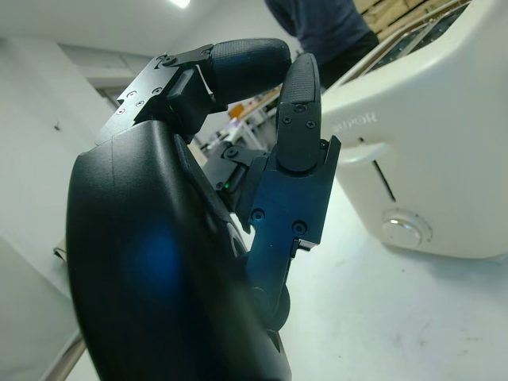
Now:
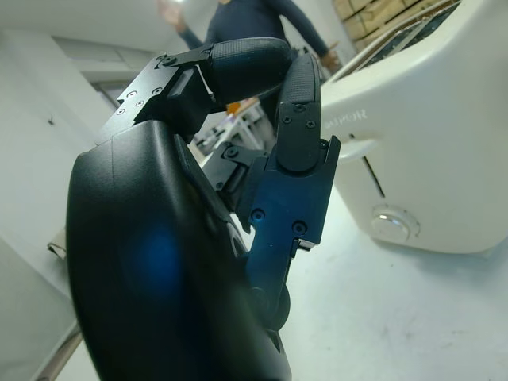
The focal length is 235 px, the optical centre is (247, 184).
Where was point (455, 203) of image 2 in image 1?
[468, 207]
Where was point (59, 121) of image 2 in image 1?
[65, 126]
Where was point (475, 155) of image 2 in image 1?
[488, 158]
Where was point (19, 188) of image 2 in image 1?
[25, 193]
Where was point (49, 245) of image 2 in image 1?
[55, 250]
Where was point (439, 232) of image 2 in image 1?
[452, 236]
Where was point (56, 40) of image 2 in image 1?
[62, 47]
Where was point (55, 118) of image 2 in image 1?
[61, 124]
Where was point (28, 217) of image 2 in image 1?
[35, 222]
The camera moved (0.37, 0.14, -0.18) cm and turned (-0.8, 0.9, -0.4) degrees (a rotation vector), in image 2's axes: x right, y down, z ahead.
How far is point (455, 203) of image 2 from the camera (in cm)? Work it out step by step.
Match in image 1: (468, 207)
Lens distortion: small
Corrected for the turn = (468, 207) rotated by (0.8, -0.9, 0.4) degrees = (461, 205)
Parallax in x = 461 - 455 = 6 px, too small to triangulate
Estimated depth ≈ 16.6 cm
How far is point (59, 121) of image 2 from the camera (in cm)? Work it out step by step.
Match in image 1: (65, 126)
Lens distortion: small
Corrected for the turn = (65, 126) rotated by (0.8, -0.9, 0.4) degrees = (59, 120)
Parallax in y = 120 - 121 = -1 px, too small to triangulate
Estimated depth ≈ 159.3 cm
